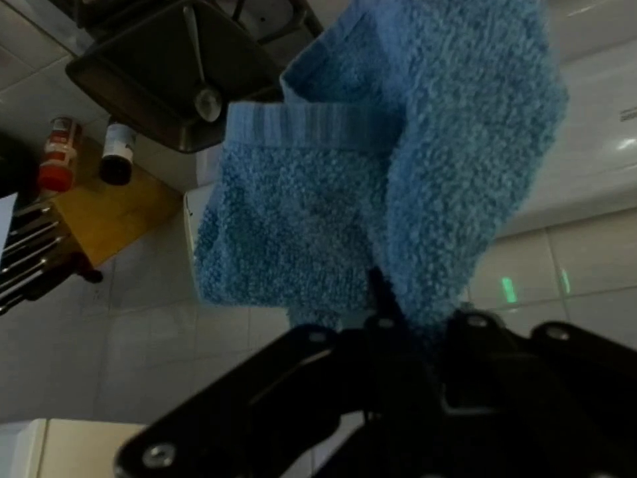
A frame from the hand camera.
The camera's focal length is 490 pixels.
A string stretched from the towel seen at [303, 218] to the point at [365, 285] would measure 3.0 centimetres.
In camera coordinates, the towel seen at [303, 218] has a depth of 15.7 centimetres.
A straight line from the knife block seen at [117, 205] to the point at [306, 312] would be 74.8 centimetres long.
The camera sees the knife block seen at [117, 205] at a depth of 82.8 centimetres.
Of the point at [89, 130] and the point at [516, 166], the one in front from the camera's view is the point at [516, 166].
